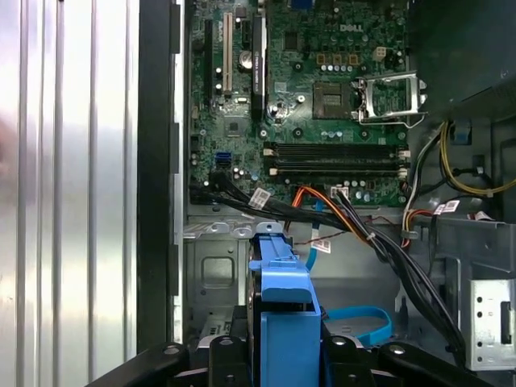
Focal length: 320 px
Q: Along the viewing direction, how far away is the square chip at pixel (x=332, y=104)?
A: 35.7 cm
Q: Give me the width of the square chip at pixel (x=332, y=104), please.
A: 4.0 cm
